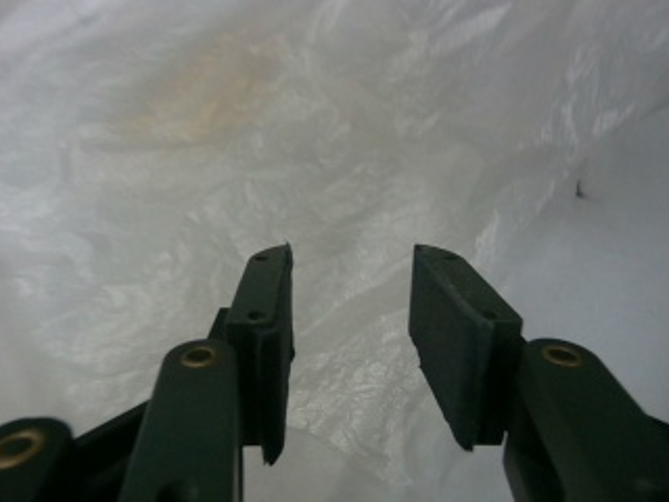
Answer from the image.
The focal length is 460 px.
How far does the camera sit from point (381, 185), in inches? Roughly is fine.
Somewhere near 8 in.

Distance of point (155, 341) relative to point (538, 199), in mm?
That's roughly 166 mm.

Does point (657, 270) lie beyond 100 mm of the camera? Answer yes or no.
Yes.

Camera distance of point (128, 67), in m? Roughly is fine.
0.27 m from the camera.

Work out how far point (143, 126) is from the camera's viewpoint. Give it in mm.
Roughly 242 mm.

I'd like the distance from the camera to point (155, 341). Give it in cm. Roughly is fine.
Roughly 18 cm.

